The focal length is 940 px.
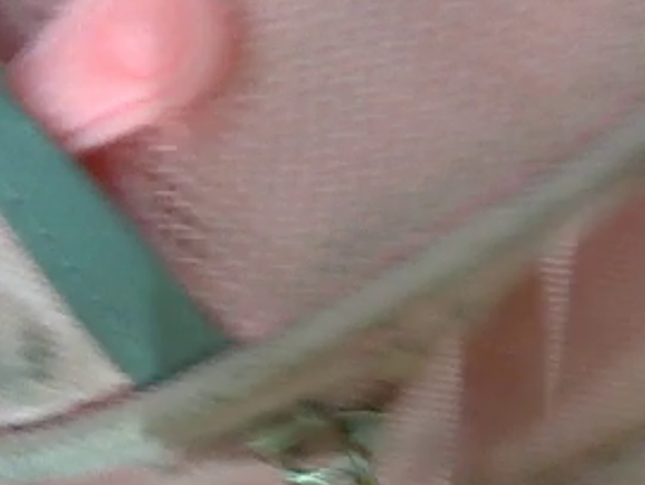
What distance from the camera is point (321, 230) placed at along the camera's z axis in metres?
0.083

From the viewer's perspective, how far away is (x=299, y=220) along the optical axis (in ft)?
0.273

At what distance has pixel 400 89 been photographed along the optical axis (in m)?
0.081

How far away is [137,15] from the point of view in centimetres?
7.8

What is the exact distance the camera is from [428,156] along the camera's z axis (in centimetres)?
8.2

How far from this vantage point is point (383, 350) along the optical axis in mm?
86

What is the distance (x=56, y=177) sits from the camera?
0.269 feet

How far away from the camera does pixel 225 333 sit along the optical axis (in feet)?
0.280

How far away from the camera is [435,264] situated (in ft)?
0.274
